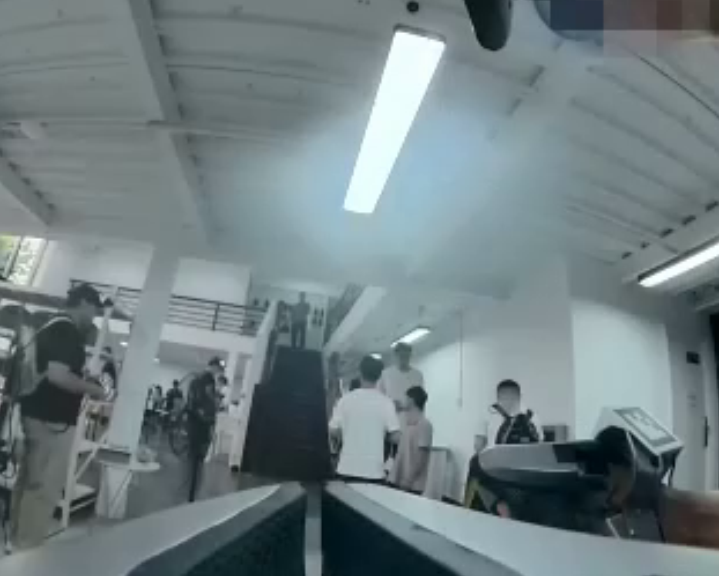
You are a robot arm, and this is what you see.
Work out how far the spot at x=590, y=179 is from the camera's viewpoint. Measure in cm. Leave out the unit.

234.2

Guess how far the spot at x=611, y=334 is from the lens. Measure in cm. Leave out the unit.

299.0

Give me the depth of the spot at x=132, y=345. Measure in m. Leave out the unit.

2.846

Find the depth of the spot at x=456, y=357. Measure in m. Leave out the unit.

4.530

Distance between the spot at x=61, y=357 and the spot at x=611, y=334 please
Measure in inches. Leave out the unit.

171.9

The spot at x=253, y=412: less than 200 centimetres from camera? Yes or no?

no

